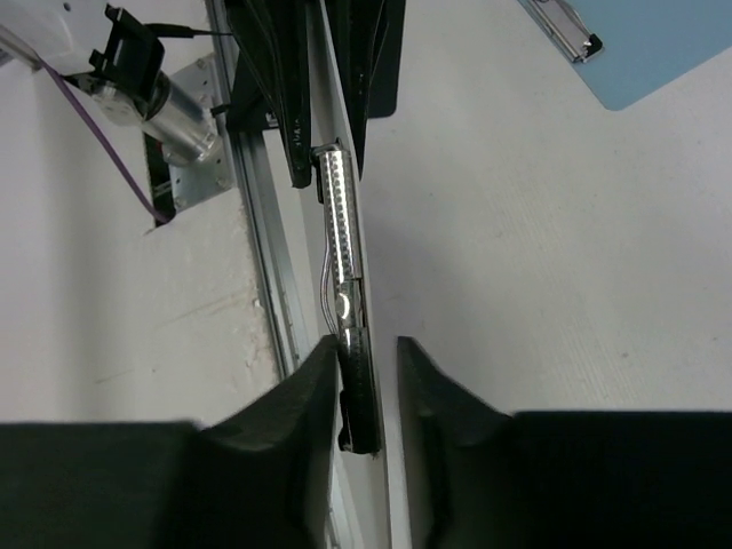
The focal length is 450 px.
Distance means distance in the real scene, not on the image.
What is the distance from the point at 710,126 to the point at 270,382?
45.6 cm

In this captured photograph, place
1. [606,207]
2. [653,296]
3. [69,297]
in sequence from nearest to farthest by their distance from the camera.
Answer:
[653,296] < [606,207] < [69,297]

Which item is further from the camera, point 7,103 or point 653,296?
point 7,103

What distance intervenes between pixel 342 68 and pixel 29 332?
2.129ft

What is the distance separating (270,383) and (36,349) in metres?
0.35

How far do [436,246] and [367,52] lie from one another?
310 millimetres

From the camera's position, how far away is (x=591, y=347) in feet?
1.20

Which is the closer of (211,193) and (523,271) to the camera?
(523,271)

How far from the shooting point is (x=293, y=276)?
0.47 m

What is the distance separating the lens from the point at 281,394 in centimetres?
9.5

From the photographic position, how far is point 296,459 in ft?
0.19

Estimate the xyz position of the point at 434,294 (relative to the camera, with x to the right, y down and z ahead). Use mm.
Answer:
(58, 16, 420)

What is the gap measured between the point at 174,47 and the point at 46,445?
27.29 inches

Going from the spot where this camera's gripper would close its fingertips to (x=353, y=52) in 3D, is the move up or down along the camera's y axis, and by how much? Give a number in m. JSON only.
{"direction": "up", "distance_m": 0.087}

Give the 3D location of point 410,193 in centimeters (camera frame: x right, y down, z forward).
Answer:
(3.8, -8.4, 45.1)

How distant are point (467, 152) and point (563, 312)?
0.18m

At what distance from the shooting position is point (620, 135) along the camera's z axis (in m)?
0.40

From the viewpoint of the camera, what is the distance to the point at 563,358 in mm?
371

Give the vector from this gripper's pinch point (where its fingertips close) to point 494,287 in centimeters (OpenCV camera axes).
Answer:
(11.2, -1.4, 25.4)

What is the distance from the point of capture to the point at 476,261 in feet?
1.36

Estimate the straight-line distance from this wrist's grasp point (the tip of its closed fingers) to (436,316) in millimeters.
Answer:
273

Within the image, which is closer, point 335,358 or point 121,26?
point 335,358

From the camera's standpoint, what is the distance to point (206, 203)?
1.728 ft

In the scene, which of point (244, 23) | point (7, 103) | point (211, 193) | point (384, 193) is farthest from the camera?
point (7, 103)

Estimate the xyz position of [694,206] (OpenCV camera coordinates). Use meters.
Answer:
(0.264, -0.058, 0.364)

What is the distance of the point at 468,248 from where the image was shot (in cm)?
41.9

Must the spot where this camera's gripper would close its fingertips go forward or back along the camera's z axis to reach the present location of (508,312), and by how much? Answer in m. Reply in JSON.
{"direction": "forward", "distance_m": 0.245}
